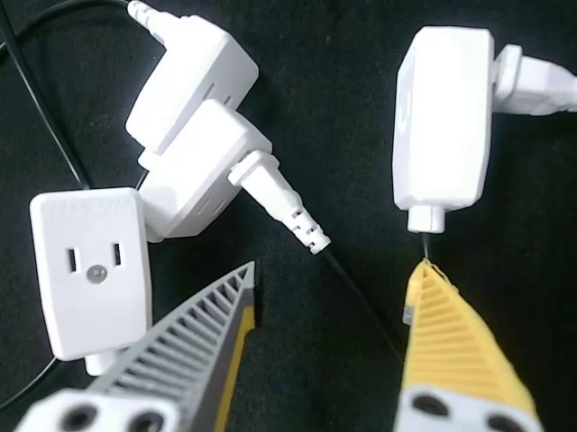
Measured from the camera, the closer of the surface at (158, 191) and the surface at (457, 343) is the surface at (457, 343).
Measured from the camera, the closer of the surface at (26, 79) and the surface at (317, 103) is the surface at (317, 103).
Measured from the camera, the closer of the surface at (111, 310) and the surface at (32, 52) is the surface at (111, 310).
